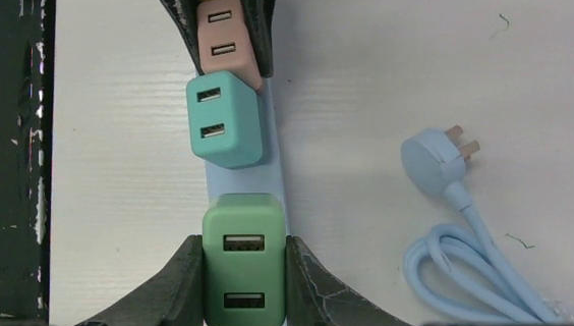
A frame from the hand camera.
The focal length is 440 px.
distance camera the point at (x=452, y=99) 28 centimeters.
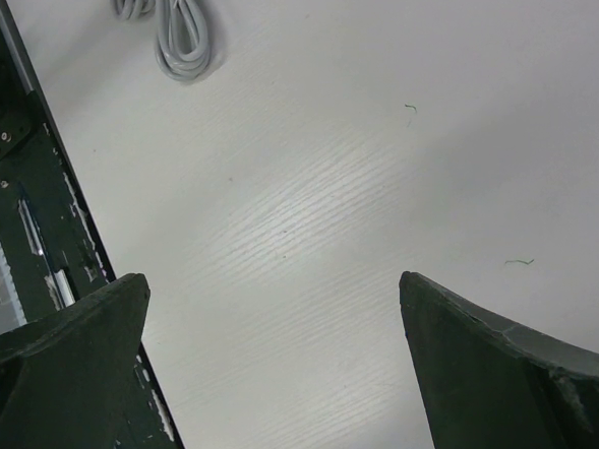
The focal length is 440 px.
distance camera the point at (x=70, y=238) 44 centimeters.
